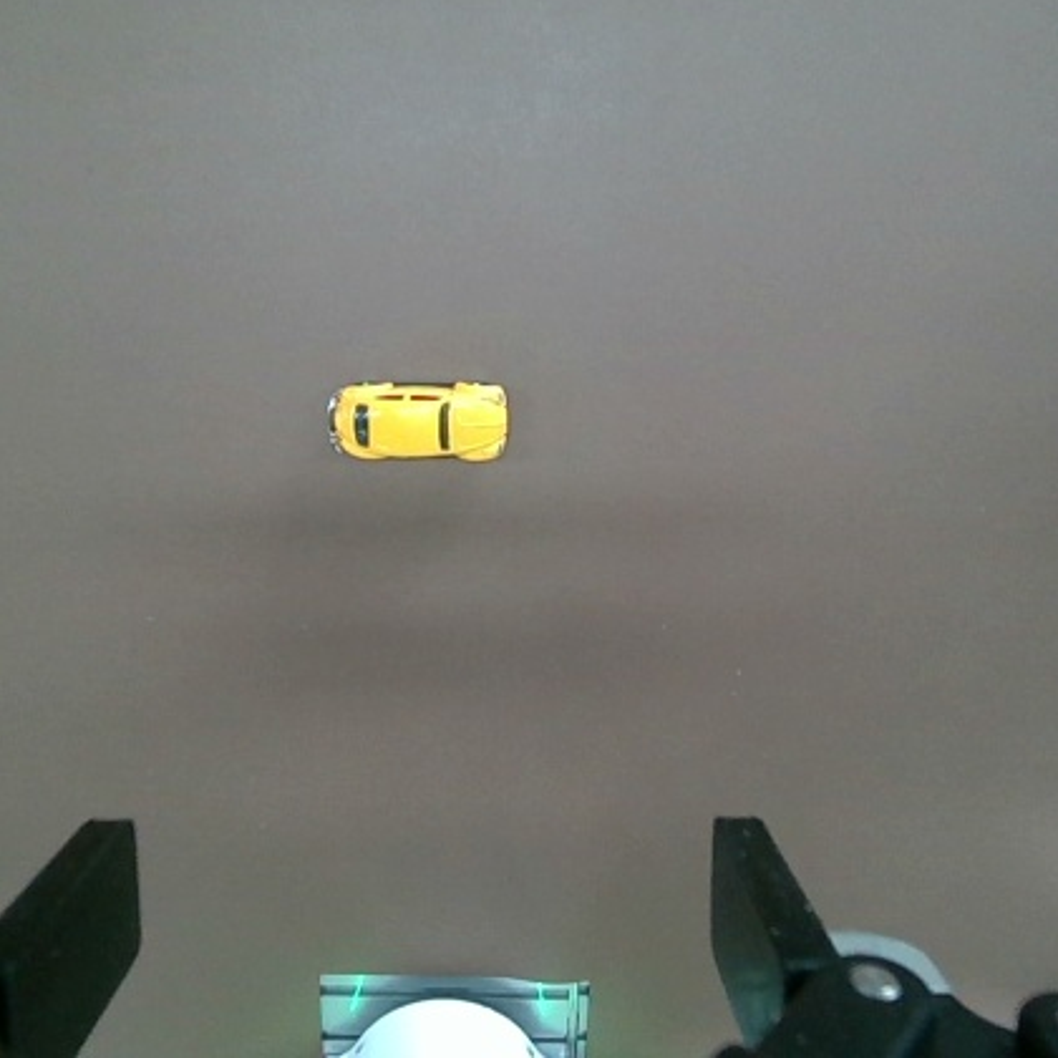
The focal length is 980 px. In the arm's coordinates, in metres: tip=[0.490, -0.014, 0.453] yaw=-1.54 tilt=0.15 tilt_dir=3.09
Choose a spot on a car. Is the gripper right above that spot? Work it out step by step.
Car: pixel (419, 419)
Spot straight below the gripper: (480, 392)
Gap right in the picture ~ -0.035 m
Gap up in the picture ~ -0.012 m
Picture right, in the arm's axes = (cos(yaw), sin(yaw)) = (cos(-1.54), sin(-1.54)) = (0.031, -1.000)
Picture up, in the arm's axes = (-sin(yaw), cos(yaw)) = (1.000, 0.031)
Move = gap right * picture right + gap up * picture up = -0.035 * (0.031, -1.000) + (-0.012) * (1.000, 0.031) = (-0.013, 0.035) m
Goal = tip + move = (0.490, -0.014) + (-0.013, 0.035) = (0.477, 0.021) m
Length of the move = sqrt((-0.013)**2 + 0.035**2) = 0.037 m
Lined up (within 0.02 m)? 0.037 >= 0.02, so no
